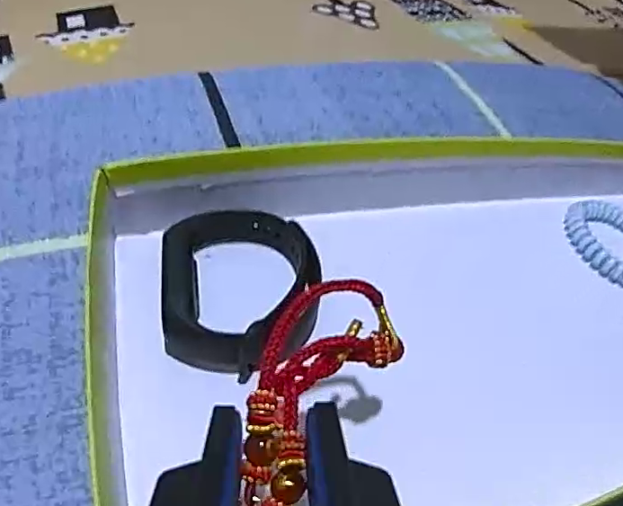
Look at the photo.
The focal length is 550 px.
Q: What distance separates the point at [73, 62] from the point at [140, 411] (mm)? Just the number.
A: 406
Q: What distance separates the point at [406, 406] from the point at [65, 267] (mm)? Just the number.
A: 134
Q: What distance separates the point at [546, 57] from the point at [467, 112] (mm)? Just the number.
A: 370
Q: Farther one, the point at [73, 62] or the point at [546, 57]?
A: point at [546, 57]
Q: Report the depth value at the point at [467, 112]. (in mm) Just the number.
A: 311
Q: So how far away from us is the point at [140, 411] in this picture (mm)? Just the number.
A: 157
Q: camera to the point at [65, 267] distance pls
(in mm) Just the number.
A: 195
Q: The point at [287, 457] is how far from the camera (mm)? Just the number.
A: 114
